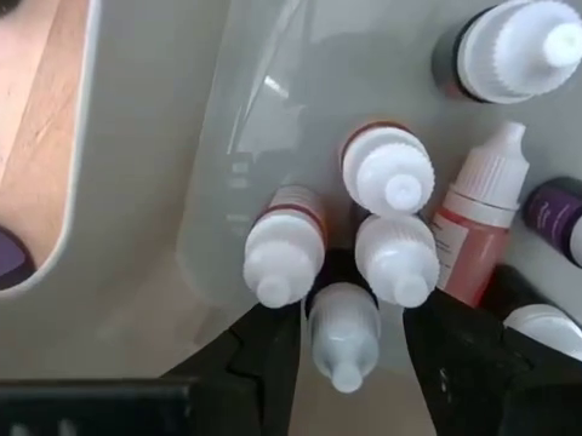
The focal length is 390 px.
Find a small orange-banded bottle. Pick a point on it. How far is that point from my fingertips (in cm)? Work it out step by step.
Where the fingertips would meet: pixel (348, 290), depth ≈ 11.0 cm
Small orange-banded bottle: pixel (474, 213), depth ≈ 9.9 cm
Ahead = object depth − fingertip depth = 9.9 − 11.0 = -1.1 cm
Right of the fingertips ≈ 3.1 cm
Down from the fingertips ≈ -2.1 cm
Distance = √(ahead² + right² + down²) = √((-1.1)² + 3.1² + (-2.1)²) = 3.9 cm
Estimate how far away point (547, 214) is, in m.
0.101
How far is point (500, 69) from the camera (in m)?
0.078
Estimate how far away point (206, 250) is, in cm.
12.6
